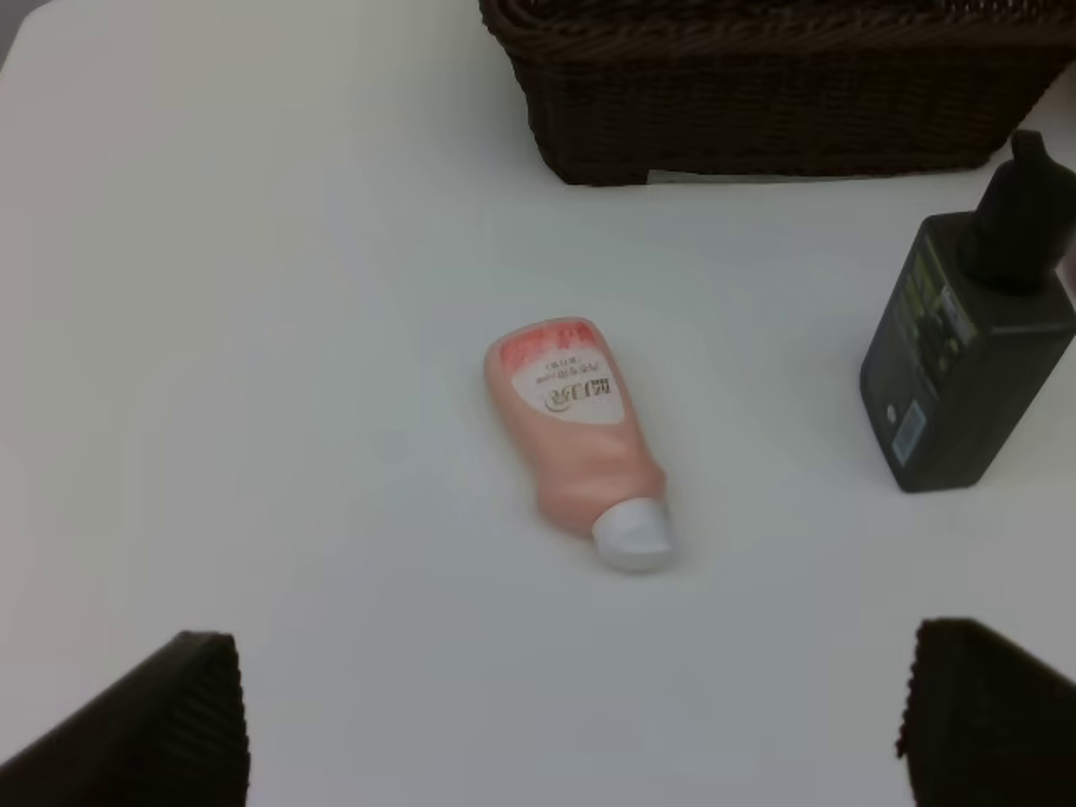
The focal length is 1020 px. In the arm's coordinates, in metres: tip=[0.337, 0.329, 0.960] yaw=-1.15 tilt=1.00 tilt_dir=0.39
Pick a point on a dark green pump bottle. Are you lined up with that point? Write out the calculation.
Dark green pump bottle: pixel (969, 362)
Going straight down, the gripper lands: below the picture
Offset right in the picture ≈ 0.152 m
Offset up in the picture ≈ 0.168 m
Picture right, in the arm's axes = (cos(yaw), sin(yaw)) = (cos(-1.15), sin(-1.15)) = (0.408, -0.913)
Picture up, in the arm's axes = (-sin(yaw), cos(yaw)) = (0.913, 0.408)
Move = offset right · picture right + offset up · picture up = 0.152 · (0.408, -0.913) + 0.168 · (0.913, 0.408) = (0.215, -0.070) m
Goal = tip + move = (0.337, 0.329) + (0.215, -0.070) = (0.552, 0.259) m
Distance to move = √(0.215² + (-0.070)²) = 0.226 m
Lined up (within 0.02 m)? 0.226 ≥ 0.02, so no
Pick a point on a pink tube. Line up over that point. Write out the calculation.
Pink tube: pixel (575, 436)
Going straight down, the gripper lands: below the picture
Offset right in the picture ≈ 0.020 m
Offset up in the picture ≈ 0.173 m
Picture right, in the arm's axes = (cos(yaw), sin(yaw)) = (cos(-1.15), sin(-1.15)) = (0.408, -0.913)
Picture up, in the arm's axes = (-sin(yaw), cos(yaw)) = (0.913, 0.408)
Move = offset right · picture right + offset up · picture up = 0.020 · (0.408, -0.913) + 0.173 · (0.913, 0.408) = (0.166, 0.052) m
Goal = tip + move = (0.337, 0.329) + (0.166, 0.052) = (0.503, 0.381) m
Distance to move = √(0.166² + 0.052²) = 0.174 m
Lined up already (within 0.02 m)? 0.174 ≥ 0.02, so no
